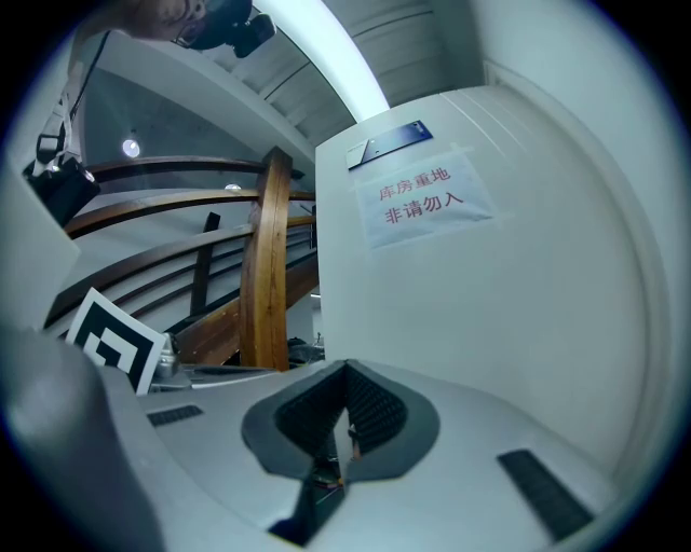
The distance between the lens and pixel column 444, row 371 is 10.1in.
Pixel column 476, row 301 appears at a camera distance of 10.0in.
Out of pixel column 273, row 209 and pixel column 225, row 308, closest to the camera is pixel column 225, row 308.
The depth of pixel column 376, row 300 is 13.8in.
